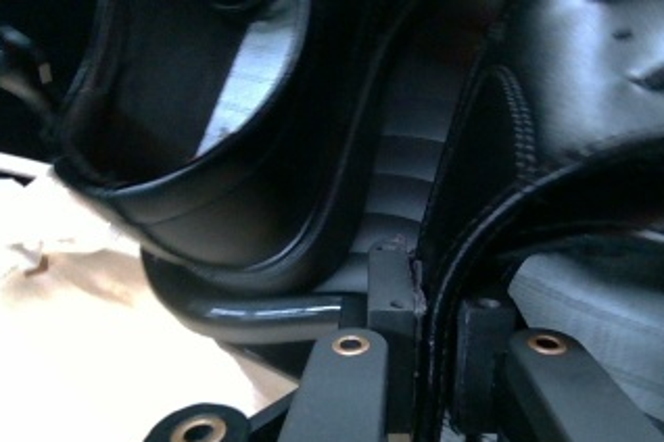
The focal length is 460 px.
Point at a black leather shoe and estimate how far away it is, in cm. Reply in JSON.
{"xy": [218, 117], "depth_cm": 19.6}
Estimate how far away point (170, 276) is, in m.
0.210
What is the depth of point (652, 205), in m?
0.078
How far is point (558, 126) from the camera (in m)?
0.079
